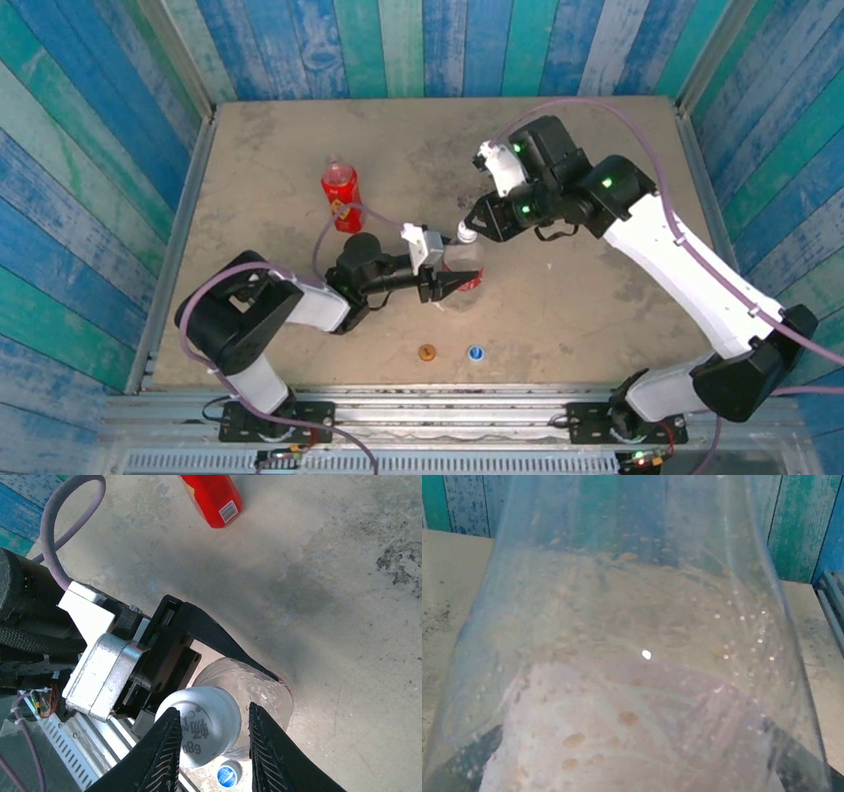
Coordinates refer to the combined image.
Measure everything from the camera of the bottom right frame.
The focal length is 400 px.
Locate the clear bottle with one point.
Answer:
(628,613)

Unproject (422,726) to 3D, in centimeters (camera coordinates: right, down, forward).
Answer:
(-15.7, 6.9, 30.4)

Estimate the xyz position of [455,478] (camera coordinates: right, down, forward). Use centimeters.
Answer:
(-31.4, -27.3, 68.7)

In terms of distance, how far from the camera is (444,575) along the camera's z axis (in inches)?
20.64

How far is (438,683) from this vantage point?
1.137 ft

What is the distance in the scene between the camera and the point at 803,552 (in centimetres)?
62.4

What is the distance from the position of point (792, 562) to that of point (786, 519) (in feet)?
0.231

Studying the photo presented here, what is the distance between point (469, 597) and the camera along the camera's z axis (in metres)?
0.479

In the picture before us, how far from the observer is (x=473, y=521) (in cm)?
72.0

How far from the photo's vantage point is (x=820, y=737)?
326 mm

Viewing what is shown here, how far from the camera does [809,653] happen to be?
0.428 m

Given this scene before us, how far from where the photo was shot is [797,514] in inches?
23.46
